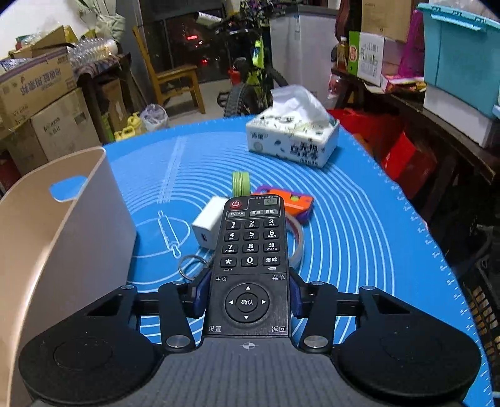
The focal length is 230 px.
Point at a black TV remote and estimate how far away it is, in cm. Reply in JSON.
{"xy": [249, 303], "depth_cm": 9.5}
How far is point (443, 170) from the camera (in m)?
0.491
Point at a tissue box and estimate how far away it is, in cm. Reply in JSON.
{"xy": [289, 137], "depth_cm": 32.9}
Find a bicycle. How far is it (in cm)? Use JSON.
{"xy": [250, 96], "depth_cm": 67.3}
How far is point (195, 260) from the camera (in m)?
0.243
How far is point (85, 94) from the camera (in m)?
0.839
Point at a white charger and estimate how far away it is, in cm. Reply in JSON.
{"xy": [205, 226], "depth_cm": 22.8}
